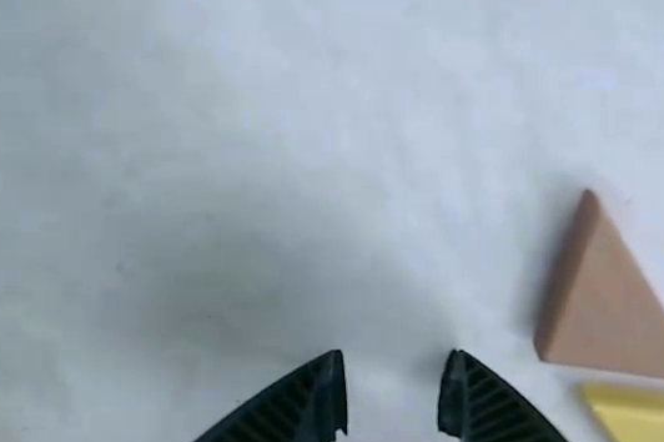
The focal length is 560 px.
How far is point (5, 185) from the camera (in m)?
0.107
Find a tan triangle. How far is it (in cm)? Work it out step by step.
Location: (603, 317)
Edges: (537, 350), (648, 284)
Span in pixels = √((648 − 537)² + (350 − 284)²) = 129 px
Actual span ≈ 2.3 cm
Distance = focal length × actual span / span in pixels = 560 × 2.3 / 129 = 10.0 cm
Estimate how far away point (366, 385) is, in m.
0.127
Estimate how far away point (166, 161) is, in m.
0.103
